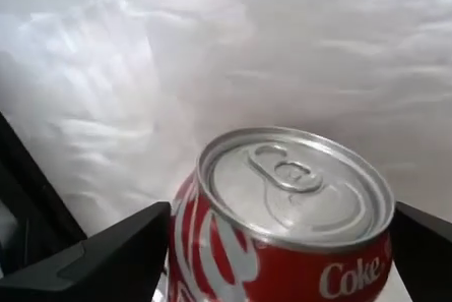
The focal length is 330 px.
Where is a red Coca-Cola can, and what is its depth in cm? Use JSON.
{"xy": [280, 260], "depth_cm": 7.8}
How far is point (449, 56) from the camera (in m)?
0.10
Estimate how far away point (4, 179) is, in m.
0.13
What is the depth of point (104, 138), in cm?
13.4
